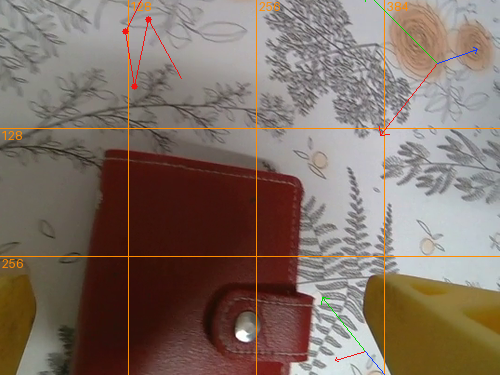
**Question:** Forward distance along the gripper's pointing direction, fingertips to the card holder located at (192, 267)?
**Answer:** 19 mm

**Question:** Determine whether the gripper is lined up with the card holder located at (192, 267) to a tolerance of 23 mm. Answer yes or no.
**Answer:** yes

